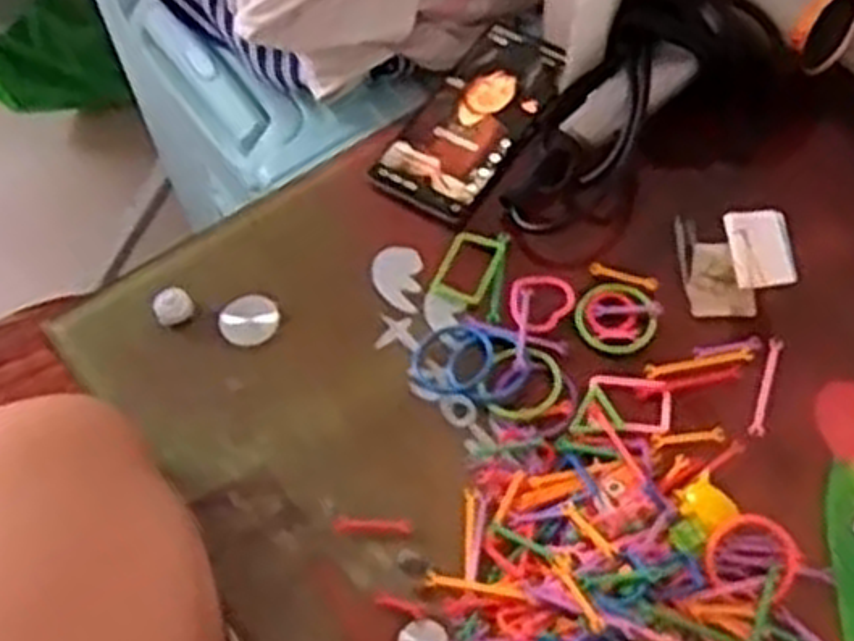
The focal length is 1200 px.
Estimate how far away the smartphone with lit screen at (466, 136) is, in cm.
80.6
